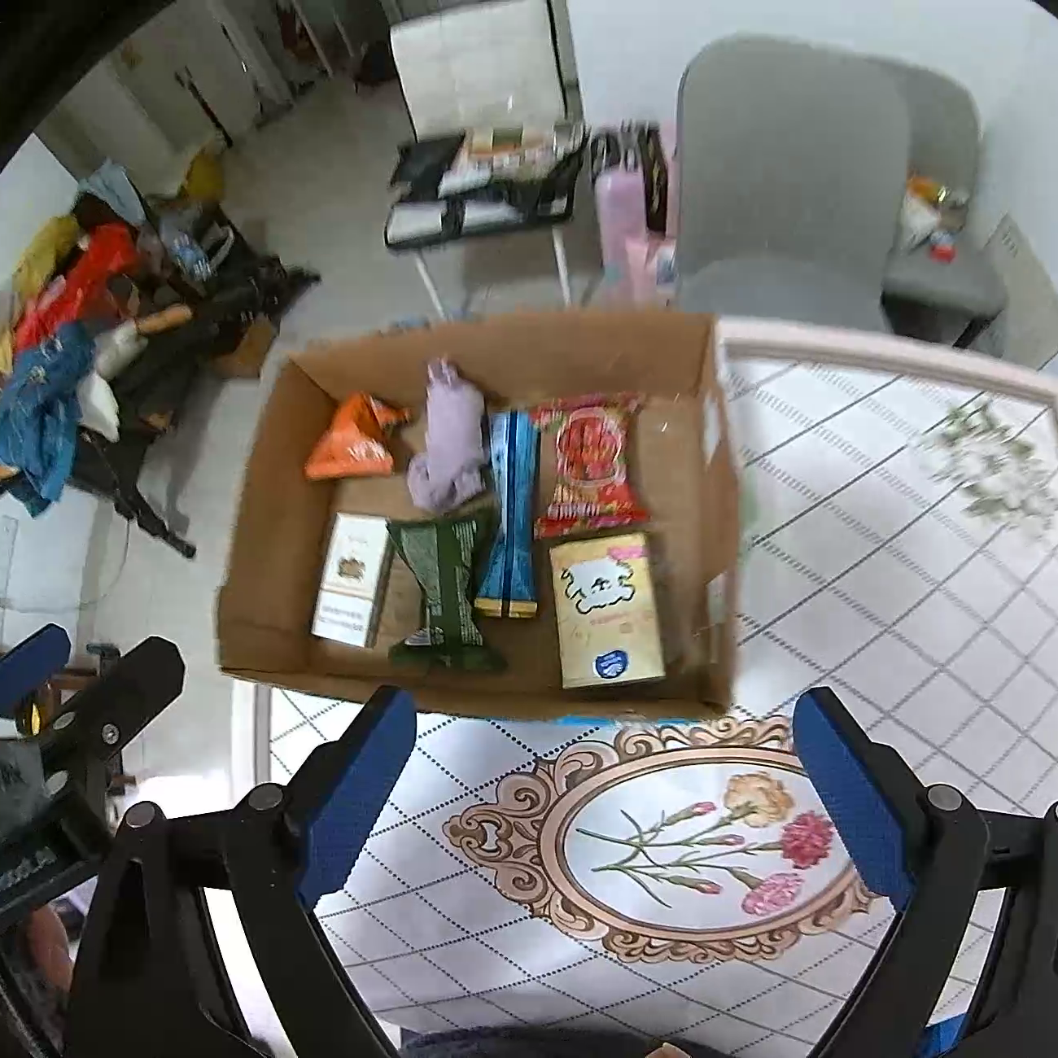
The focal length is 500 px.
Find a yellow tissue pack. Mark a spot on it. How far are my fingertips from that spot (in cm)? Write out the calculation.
Where the fingertips would meet: pixel (606, 690), depth ≈ 12.9 cm
Yellow tissue pack: pixel (607, 611), depth ≈ 30.2 cm
Ahead = object depth - fingertip depth = 30.2 - 12.9 = 17.3 cm
Right of the fingertips ≈ 0.2 cm
Down from the fingertips ≈ -0.1 cm
Straight-line distance = √(ahead² + right² + down²) = √(17.3² + 0.2² + (-0.1)²) = 17.3 cm
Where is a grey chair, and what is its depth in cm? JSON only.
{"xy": [786, 172], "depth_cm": 57.7}
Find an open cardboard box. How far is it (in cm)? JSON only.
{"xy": [269, 481], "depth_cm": 31.8}
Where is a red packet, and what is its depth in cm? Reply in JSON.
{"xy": [591, 465], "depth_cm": 34.9}
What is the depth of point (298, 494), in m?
0.352
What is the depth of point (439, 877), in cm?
32.1
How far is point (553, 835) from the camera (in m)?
0.325
